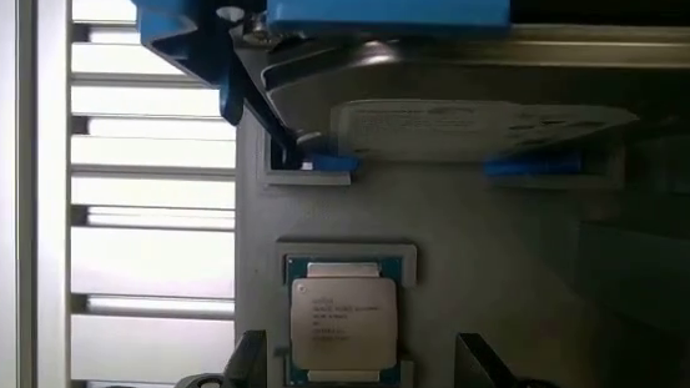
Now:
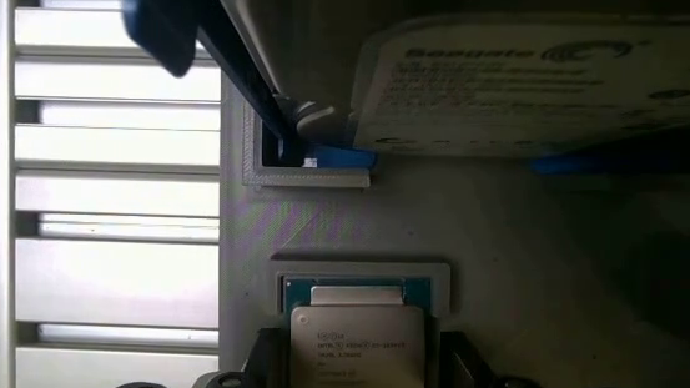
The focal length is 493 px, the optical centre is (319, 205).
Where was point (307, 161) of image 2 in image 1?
[304, 165]
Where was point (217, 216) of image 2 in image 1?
[233, 209]
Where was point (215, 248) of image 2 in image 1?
[231, 234]
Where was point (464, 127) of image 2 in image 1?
[412, 141]
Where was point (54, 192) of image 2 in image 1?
[101, 190]
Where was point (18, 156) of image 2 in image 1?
[73, 161]
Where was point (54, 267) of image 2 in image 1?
[101, 250]
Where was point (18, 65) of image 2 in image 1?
[73, 88]
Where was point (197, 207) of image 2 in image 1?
[217, 201]
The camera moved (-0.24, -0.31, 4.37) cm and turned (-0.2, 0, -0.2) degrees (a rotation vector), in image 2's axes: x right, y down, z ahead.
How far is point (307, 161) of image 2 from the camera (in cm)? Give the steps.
Match in image 1: (304, 165)
Lens distortion: small
Corrected for the turn = (304, 165) rotated by (0.2, 0, 0.2) degrees = (304, 163)
Shift in x = 304 − 307 = -3 px, too small to triangulate
Depth ≈ 15.8 cm
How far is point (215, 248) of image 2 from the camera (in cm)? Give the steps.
Match in image 1: (231, 234)
Lens distortion: small
Corrected for the turn = (231, 234) rotated by (0.2, 0, 0.2) degrees = (231, 232)
Shift in x = 231 − 215 = 16 px
Pixels from centre = 231 − 319 = -88 px
Depth = (focal length × move right − pixels from centre × move ahead) ÷ shift = (493 × (-0.24) − (-88) × 4.37) ÷ 16 = (-118.32 − (-384.56)) ÷ 16 = 266.24 ÷ 16 = 16.6 cm
